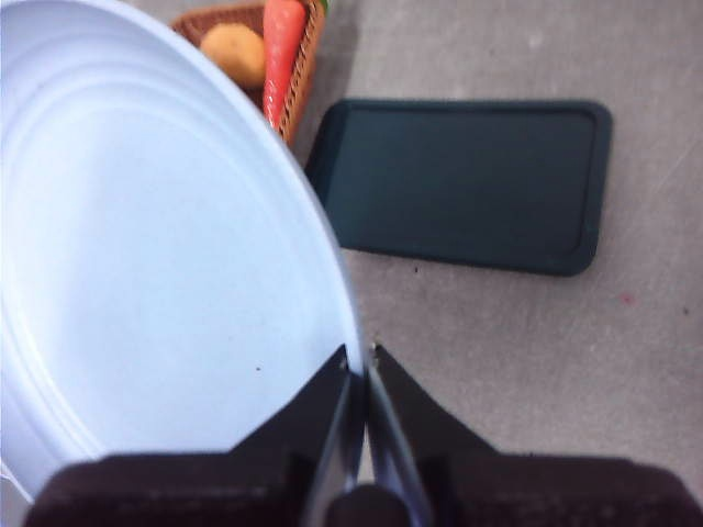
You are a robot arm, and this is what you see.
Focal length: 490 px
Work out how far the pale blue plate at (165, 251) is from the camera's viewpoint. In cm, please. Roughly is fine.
16 cm
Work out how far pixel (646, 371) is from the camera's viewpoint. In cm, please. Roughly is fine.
34 cm
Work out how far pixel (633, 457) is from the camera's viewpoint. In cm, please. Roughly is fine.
32 cm
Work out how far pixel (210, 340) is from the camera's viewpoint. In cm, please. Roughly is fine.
17 cm
